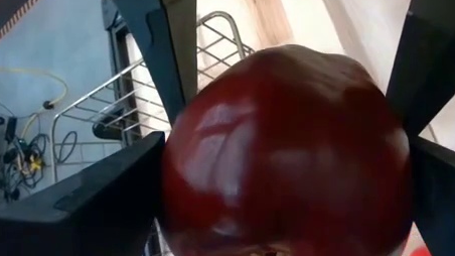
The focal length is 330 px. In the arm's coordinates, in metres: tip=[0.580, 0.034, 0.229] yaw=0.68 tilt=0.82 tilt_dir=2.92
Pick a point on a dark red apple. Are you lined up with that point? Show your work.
Dark red apple: at (285, 155)
Spot straight below the gripper: (281, 145)
Error right in the image ≈ 0.019 m
Error up in the image ≈ -0.007 m
Image right, in the arm's axes = (cos(yaw), sin(yaw)) = (cos(0.68), sin(0.68)) = (0.778, 0.629)
Image up, in the arm's axes = (-sin(yaw), cos(yaw)) = (-0.629, 0.778)
Move = error right * image right + error up * image up = 0.019 * (0.778, 0.629) + (-0.007) * (-0.629, 0.778) = (0.019, 0.007) m
Goal = tip + move = (0.580, 0.034) + (0.019, 0.007) = (0.599, 0.041) m
Length of the move = sqrt(0.019^2 + 0.007^2) = 0.02025 m
Lined up (within 0.02 m)? 0.02025 >= 0.02, so no
